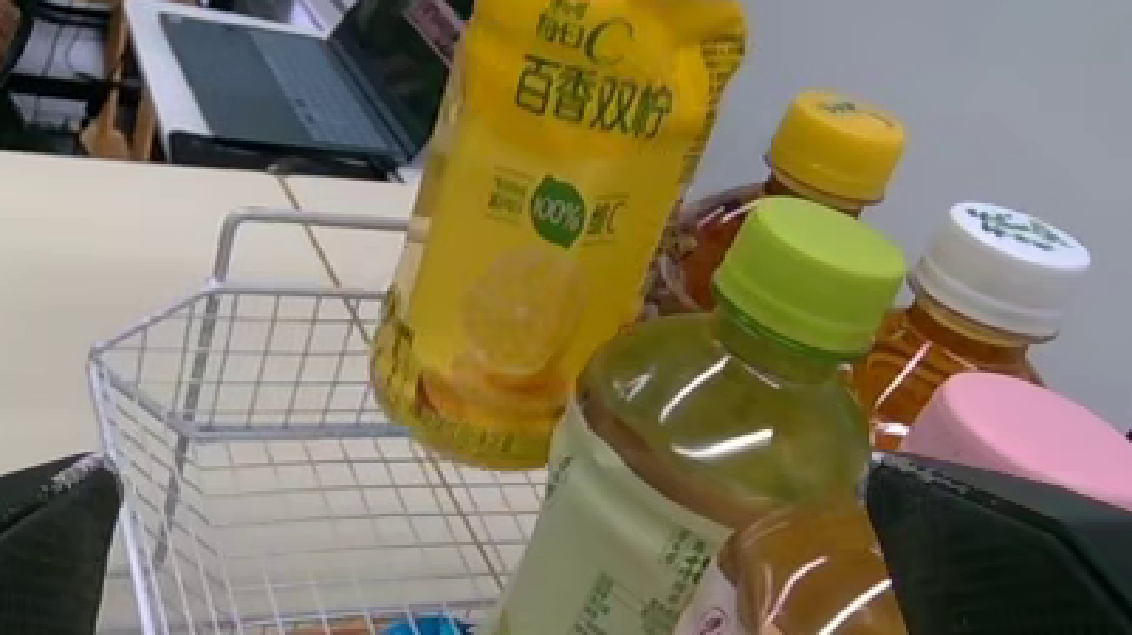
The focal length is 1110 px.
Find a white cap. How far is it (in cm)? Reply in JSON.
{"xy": [995, 266], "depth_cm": 21.8}
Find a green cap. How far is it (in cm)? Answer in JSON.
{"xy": [814, 275], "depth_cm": 19.1}
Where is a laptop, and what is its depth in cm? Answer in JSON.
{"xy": [357, 91], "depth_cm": 120.7}
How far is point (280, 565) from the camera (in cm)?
48.9
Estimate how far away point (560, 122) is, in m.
0.232
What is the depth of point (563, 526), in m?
0.226
